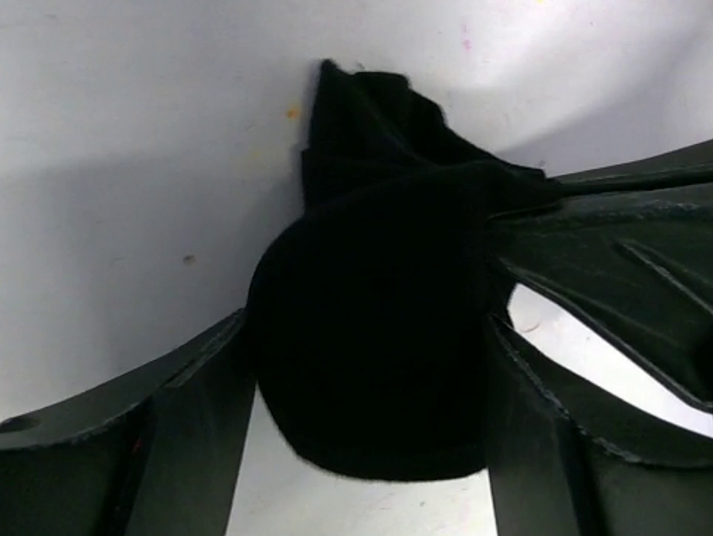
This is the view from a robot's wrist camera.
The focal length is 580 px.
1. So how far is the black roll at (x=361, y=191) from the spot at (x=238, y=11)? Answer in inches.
In the real scene, the black roll at (x=361, y=191) and the spot at (x=238, y=11) are separated by 1.9 in, point to point.
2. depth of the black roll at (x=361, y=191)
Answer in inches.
From the lens, the black roll at (x=361, y=191) is about 5.1 in away.
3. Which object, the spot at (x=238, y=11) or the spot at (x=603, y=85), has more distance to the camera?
Between the spot at (x=238, y=11) and the spot at (x=603, y=85), the greater distance from the camera belongs to the spot at (x=603, y=85).
